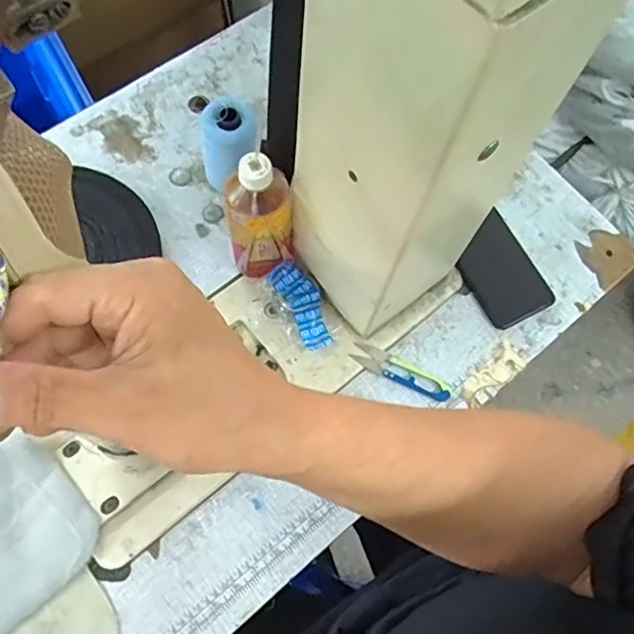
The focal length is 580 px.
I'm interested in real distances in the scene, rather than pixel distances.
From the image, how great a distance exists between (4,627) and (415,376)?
18.86 inches

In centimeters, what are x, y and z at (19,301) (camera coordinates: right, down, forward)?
(-11.2, -0.6, 21.8)

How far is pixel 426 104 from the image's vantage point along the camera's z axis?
0.338m

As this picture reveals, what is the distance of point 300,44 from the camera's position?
40.9cm

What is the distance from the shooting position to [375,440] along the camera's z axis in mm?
264

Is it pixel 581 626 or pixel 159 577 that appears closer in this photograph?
pixel 581 626

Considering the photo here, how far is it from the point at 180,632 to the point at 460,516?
397mm

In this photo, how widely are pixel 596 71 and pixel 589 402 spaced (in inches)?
29.95

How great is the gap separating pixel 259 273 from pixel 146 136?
0.823 feet

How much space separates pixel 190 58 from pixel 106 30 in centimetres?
88.5

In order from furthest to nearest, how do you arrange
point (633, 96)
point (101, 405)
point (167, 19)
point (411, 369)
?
point (167, 19)
point (633, 96)
point (411, 369)
point (101, 405)

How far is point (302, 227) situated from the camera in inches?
24.45

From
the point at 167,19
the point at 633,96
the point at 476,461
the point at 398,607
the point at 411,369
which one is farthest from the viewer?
the point at 167,19

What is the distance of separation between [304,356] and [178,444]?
0.445 meters

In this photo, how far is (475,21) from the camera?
0.271m

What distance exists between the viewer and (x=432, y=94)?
1.078ft

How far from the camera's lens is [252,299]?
68.8 centimetres

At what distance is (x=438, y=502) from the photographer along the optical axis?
0.290 meters

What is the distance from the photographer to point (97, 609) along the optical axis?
1.856ft

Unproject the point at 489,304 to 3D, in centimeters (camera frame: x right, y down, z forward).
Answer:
(21.0, -1.5, 70.9)

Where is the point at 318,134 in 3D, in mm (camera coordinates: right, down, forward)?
(1, -145, 461)

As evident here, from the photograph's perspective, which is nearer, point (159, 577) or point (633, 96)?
point (159, 577)

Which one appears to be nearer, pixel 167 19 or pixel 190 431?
pixel 190 431
